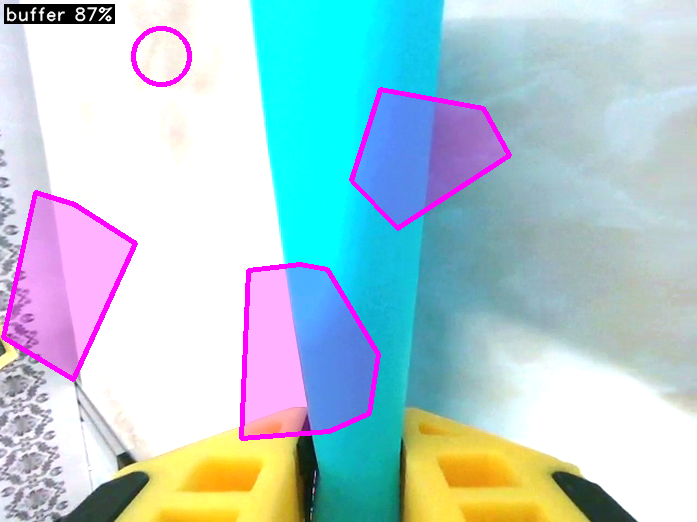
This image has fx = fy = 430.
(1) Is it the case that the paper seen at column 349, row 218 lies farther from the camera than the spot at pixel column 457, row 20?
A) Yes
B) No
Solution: B
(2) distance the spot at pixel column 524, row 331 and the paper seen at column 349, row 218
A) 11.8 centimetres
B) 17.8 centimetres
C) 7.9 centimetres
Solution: C
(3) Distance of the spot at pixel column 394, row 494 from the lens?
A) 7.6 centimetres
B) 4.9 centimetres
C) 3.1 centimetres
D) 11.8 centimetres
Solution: A
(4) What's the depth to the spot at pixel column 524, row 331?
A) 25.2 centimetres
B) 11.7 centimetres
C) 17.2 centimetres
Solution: B
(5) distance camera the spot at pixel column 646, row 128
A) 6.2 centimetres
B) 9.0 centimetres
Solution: B
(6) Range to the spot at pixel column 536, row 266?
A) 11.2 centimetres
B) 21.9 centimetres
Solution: A
